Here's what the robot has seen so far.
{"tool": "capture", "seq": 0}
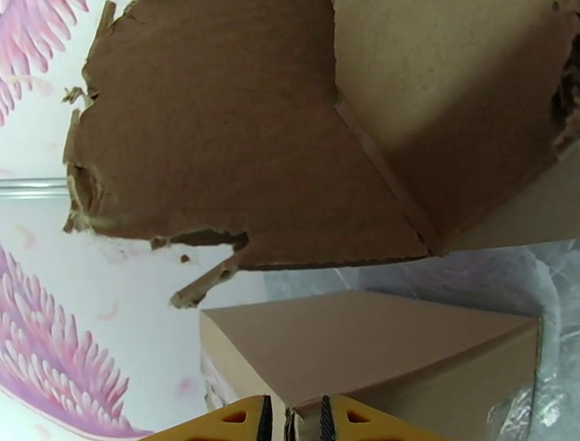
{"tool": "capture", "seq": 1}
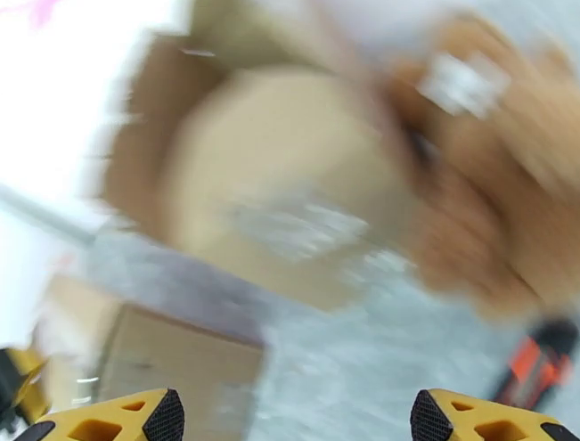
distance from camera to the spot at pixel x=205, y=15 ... 301 mm
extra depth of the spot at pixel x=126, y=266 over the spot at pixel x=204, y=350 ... 335 mm
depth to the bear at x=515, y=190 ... 168 mm
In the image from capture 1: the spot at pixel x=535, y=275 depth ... 168 mm
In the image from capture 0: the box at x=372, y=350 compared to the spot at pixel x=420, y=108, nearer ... the spot at pixel x=420, y=108
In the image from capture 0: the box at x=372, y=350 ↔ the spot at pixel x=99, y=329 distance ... 636 mm
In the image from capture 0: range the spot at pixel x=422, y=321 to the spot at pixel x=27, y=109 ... 595 mm
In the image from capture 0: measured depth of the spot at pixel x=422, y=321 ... 217 mm
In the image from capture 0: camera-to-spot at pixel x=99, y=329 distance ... 636 mm
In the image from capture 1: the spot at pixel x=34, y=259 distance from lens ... 706 mm
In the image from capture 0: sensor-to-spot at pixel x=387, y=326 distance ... 217 mm
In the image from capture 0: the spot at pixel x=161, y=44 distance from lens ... 68 mm
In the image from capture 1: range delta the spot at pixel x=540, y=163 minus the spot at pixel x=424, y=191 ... -88 mm
